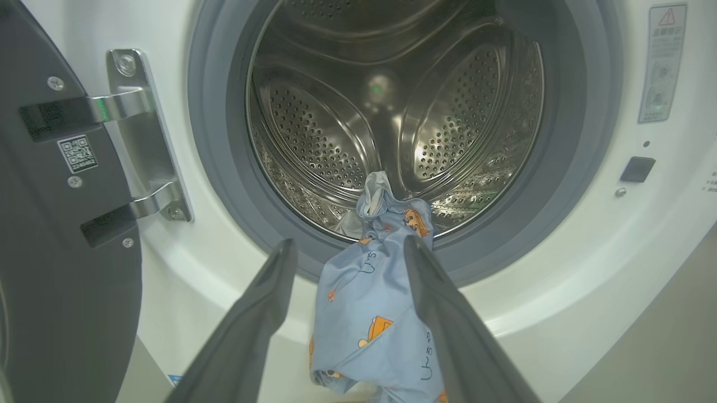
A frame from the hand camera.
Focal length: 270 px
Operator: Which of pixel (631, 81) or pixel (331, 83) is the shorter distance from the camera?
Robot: pixel (631, 81)
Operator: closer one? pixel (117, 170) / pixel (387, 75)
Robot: pixel (117, 170)
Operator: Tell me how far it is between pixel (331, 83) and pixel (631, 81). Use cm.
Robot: 46.8
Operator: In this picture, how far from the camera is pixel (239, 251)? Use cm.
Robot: 28.8
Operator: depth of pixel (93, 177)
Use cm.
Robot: 17.9
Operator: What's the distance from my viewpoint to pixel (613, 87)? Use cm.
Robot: 19.7
